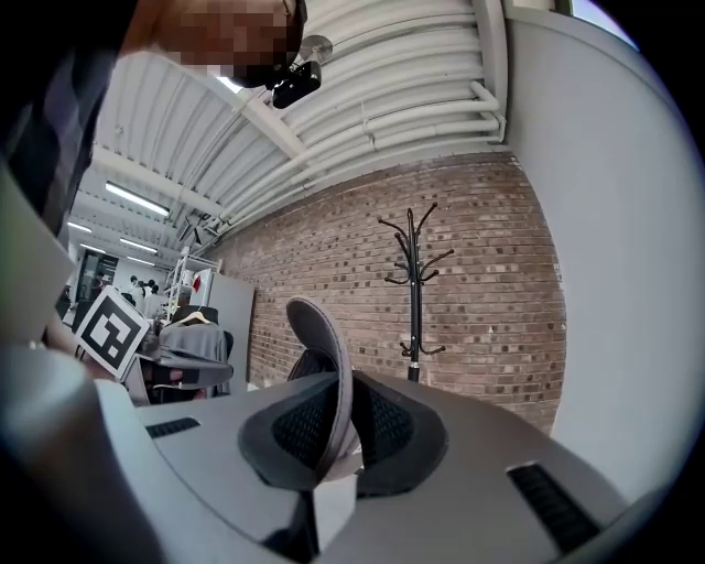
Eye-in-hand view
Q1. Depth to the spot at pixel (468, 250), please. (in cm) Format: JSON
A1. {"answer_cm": 95.0}

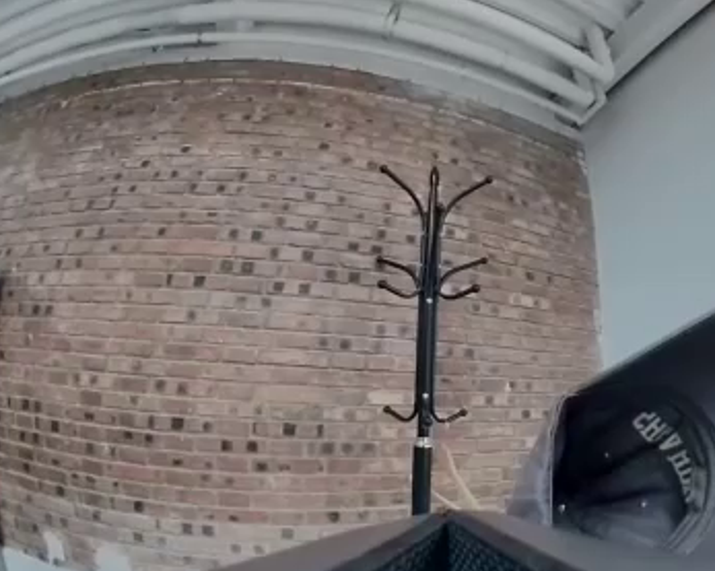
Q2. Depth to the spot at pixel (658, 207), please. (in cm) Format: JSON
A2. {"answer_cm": 97.6}

